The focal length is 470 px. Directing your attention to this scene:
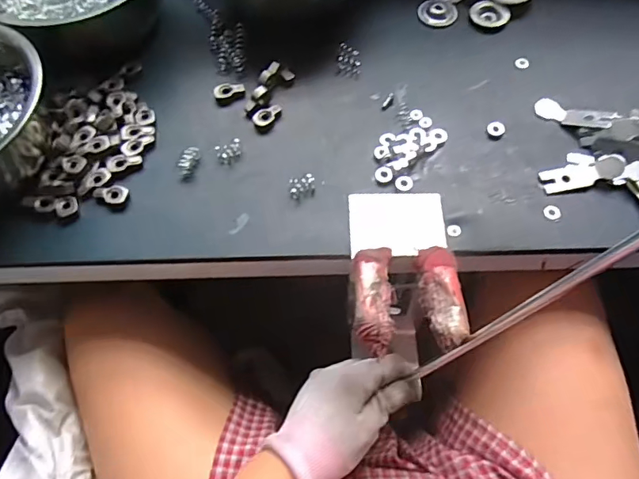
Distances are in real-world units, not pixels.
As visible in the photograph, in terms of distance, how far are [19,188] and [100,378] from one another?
0.184 m

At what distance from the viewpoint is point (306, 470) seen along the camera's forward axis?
325 millimetres

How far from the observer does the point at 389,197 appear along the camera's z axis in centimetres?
39.5

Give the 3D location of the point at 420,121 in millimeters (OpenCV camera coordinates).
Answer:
(92, -107, 429)

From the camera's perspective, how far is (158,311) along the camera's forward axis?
475mm

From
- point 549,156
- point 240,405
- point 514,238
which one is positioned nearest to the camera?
point 514,238

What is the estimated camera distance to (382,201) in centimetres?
39.3

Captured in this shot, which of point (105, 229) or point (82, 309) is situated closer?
point (105, 229)

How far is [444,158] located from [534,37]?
188 mm

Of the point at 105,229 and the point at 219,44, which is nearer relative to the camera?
the point at 105,229

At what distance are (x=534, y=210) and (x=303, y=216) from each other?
0.620 ft

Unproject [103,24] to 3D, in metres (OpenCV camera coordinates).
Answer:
(-0.204, -0.203, 0.439)

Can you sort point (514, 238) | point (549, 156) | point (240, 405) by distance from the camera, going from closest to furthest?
point (514, 238) → point (549, 156) → point (240, 405)

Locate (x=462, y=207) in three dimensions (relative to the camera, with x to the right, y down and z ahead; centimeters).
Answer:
(11.7, -2.6, 39.1)

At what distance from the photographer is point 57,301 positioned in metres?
0.450

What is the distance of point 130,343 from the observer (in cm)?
44.4

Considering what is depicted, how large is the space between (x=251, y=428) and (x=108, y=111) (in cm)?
31.9

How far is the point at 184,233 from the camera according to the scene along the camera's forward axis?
0.393 meters

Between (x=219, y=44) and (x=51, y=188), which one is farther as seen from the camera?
(x=219, y=44)

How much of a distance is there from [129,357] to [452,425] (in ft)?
1.020

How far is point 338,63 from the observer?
0.463m

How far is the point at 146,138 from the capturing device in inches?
16.52

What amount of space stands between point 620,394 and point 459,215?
205 mm
